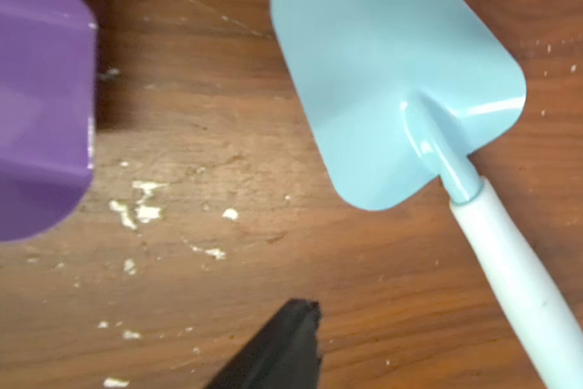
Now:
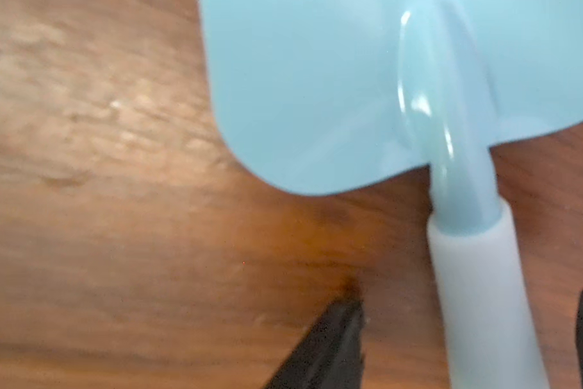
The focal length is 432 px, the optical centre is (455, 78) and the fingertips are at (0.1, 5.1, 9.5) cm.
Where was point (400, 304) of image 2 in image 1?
[451, 248]
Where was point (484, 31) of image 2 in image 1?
[441, 97]
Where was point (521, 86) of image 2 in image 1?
[471, 123]
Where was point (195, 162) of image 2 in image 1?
[329, 211]
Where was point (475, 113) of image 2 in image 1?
[451, 140]
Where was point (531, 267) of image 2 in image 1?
[517, 206]
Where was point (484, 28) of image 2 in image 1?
[440, 96]
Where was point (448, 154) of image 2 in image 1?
[445, 165]
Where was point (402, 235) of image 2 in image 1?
[439, 212]
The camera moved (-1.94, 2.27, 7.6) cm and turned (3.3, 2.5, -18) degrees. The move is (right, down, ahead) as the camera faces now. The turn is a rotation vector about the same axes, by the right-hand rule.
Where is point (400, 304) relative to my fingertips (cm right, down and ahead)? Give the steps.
Same point in image 1: (451, 248)
Lens distortion: small, but non-square pixels can throw off triangulation
Depth ≈ 10.2 cm
Right of the camera ≈ -1.3 cm
Down from the camera ≈ 5.0 cm
From the fingertips = (right, down, depth) - fingertips = (-1.3, 5.0, 10.2) - (0.1, 5.1, 9.5) = (-1.4, -0.1, 0.7) cm
Between the fingers? maybe
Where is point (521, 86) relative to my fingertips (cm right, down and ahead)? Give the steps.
Same point in image 1: (471, 123)
Lens distortion: small
With the camera's turn undone = (471, 123) rotated by (-3.3, -2.5, 18) degrees = (434, 148)
Parallax in x = 434 - 521 = -87 px
Pixels from centre = 434 - 455 = -21 px
Depth = (focal length * move right - pixels from centre * move ahead) / parallax = (432 * (-1.94) - (-21) * 7.6) / (-87) = (-838.08 - (-159.6)) / (-87) = -678.48 / (-87) = 7.8 cm
Right of the camera = (x - centre x) * depth / focal length = (521 - 455) * 7.8 / 432 = 1.2 cm
Down from the camera = (y - centre y) * depth / focal length = (86 - 78) * 7.8 / 432 = 0.1 cm
From the fingertips = (right, down, depth) - fingertips = (1.2, 0.1, 7.8) - (0.1, 5.1, 9.5) = (1.1, -5.0, -1.7) cm
Between the fingers? no
